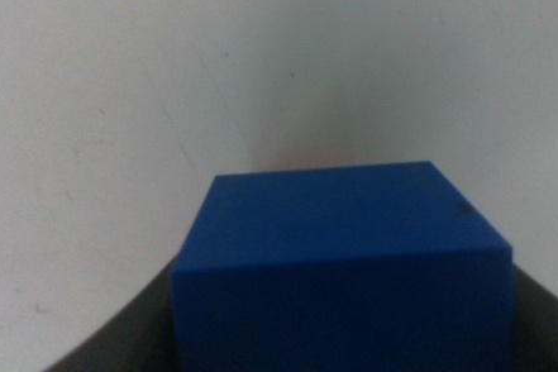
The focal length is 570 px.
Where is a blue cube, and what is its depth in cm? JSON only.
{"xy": [339, 265], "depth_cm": 11.7}
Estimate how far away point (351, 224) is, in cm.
13.5
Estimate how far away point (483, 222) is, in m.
0.125
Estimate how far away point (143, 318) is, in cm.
9.0
